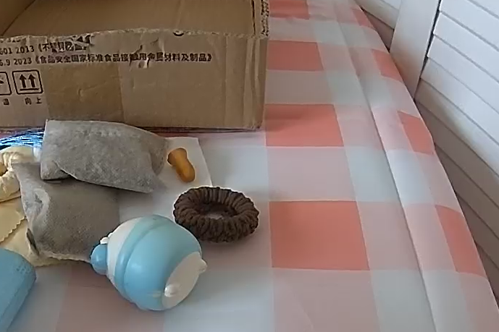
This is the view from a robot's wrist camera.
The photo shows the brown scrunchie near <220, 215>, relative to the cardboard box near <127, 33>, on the right.
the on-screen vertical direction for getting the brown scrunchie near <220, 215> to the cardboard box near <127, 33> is up
